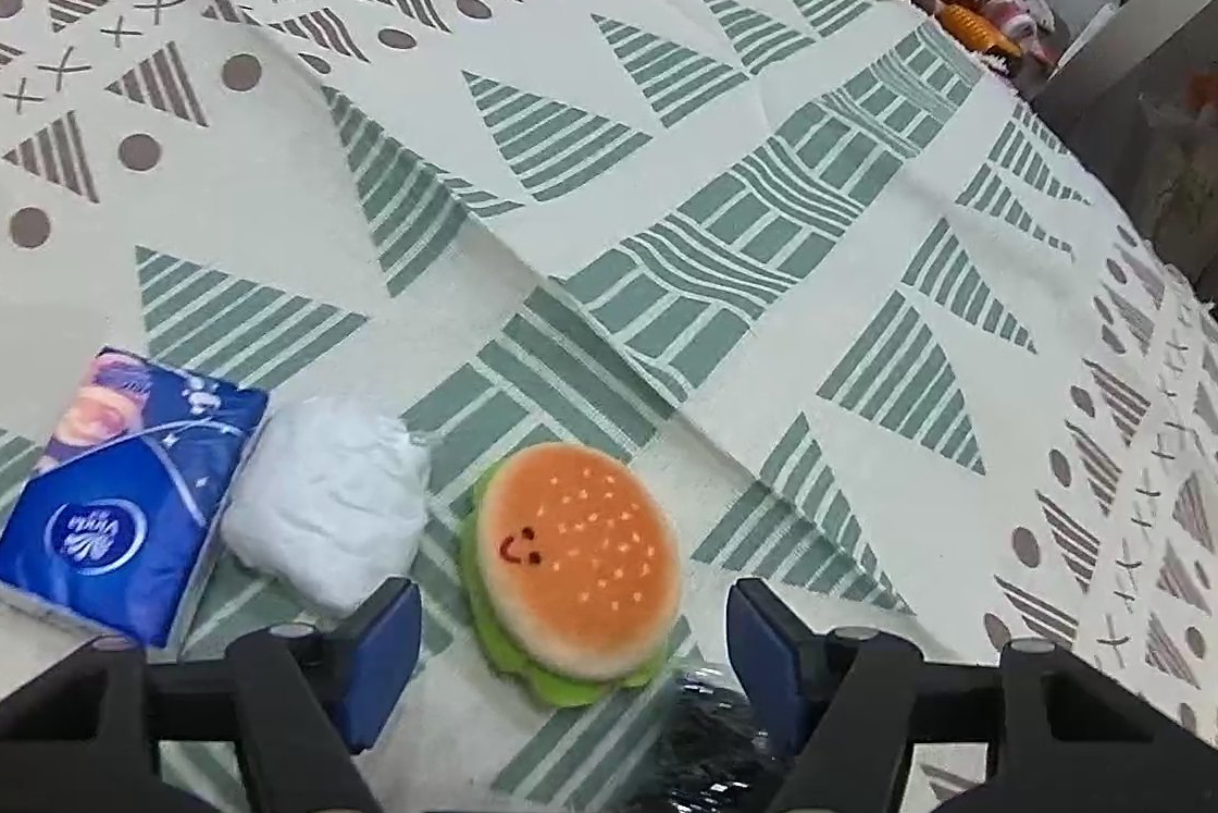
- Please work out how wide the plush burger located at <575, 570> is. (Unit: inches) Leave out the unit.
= 2.0
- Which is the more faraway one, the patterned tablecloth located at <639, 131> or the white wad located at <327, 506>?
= patterned tablecloth
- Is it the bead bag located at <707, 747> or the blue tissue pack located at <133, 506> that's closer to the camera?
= blue tissue pack
